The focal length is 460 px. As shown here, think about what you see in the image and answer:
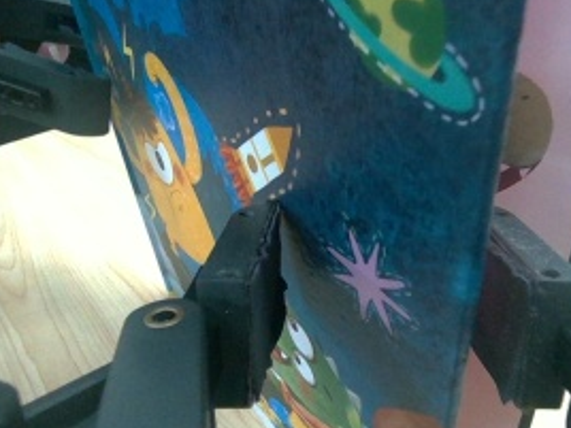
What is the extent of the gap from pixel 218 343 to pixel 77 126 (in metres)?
0.135

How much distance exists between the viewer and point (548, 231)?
5.04 inches

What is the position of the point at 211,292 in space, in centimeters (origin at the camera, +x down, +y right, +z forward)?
(1.2, -1.1, 7.2)

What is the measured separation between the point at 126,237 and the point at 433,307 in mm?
332

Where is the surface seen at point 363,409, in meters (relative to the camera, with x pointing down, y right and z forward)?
(0.046, 0.018, 0.107)

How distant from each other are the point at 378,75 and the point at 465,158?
0.054 feet

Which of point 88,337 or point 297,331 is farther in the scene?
point 88,337

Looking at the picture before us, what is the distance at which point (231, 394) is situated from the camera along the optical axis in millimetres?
74

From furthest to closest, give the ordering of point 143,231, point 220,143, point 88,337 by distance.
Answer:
point 143,231
point 88,337
point 220,143

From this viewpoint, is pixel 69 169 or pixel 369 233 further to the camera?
pixel 69 169

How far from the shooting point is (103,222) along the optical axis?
39.2cm

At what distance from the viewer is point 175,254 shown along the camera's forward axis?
231 millimetres

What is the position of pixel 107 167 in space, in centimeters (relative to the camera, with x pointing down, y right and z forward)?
(-4.7, -17.5, 47.8)

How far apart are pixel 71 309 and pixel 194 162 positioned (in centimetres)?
20.2

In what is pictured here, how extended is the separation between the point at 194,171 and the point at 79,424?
105mm

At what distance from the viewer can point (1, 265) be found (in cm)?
35.9

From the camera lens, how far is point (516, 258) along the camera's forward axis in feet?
0.238

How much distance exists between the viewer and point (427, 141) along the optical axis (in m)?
0.059

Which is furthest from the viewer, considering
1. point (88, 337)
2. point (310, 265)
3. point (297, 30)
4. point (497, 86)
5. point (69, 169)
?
point (69, 169)

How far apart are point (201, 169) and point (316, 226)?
2.74 inches

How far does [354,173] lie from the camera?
75 mm

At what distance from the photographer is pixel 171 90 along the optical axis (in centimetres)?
14.3

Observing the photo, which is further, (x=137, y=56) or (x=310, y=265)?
(x=137, y=56)
